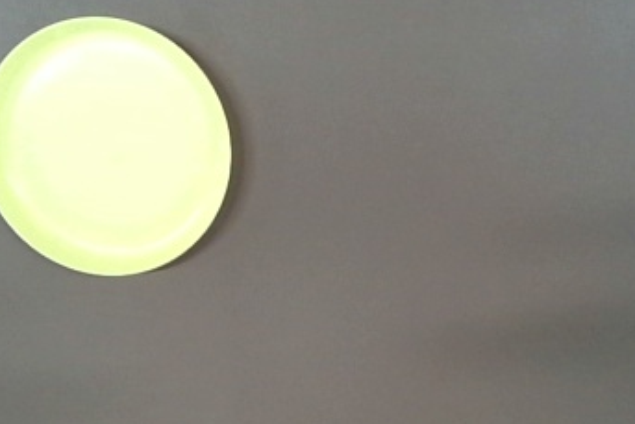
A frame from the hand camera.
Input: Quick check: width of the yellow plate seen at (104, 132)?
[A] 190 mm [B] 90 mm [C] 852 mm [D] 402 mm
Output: A
